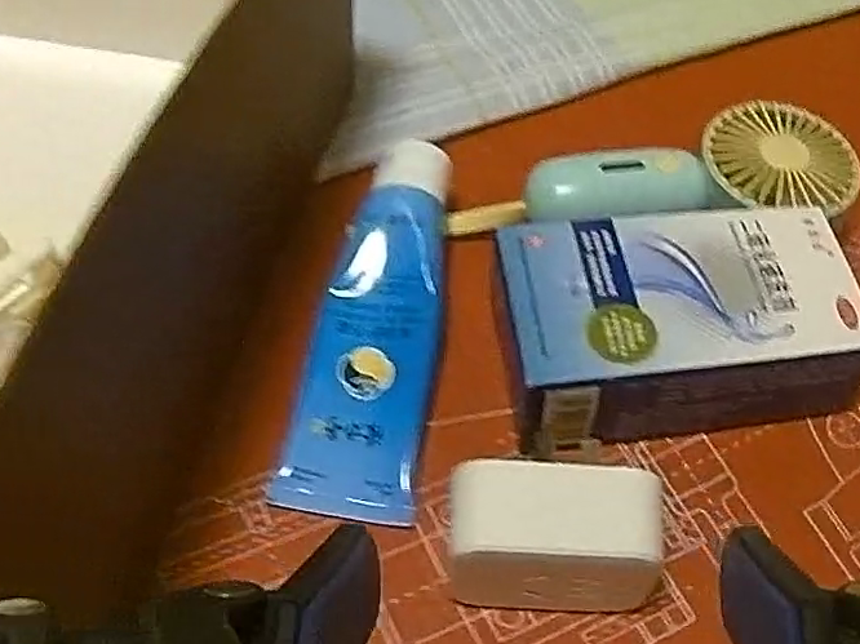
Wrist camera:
Which horizontal direction in the image must a gripper holding the small round fan at 783,158 go to deliver it to the blue tube at 369,358, left or right? Answer in JSON.
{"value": "left"}

A guess about which side of the white plug at 553,554 the small round fan at 783,158 is on turned out correct. Which side was guessed, right or left? Answer in JSON.
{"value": "right"}

Which half of the frame is the worse place to drop a tool that must not touch the part of the brown box at 266,74, left or right? Answer in JSON.
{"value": "left"}

